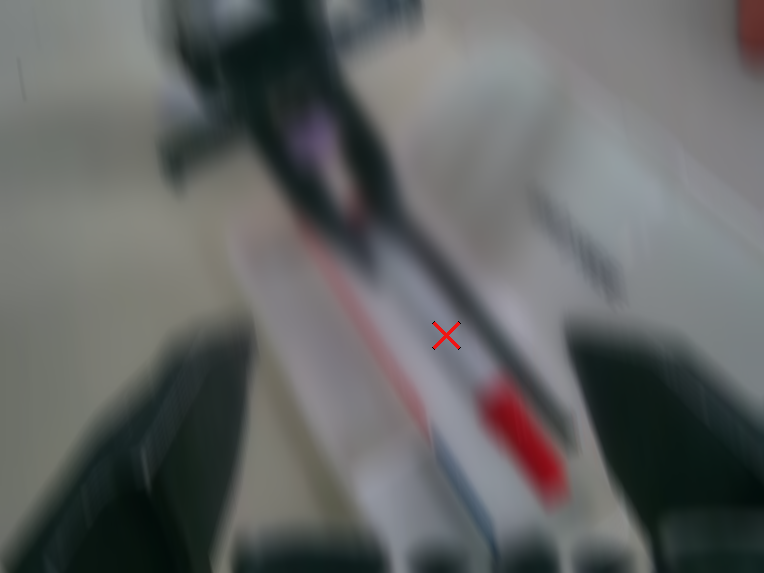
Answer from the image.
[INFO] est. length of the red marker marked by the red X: 0.119 meters
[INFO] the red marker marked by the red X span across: 0.012 meters
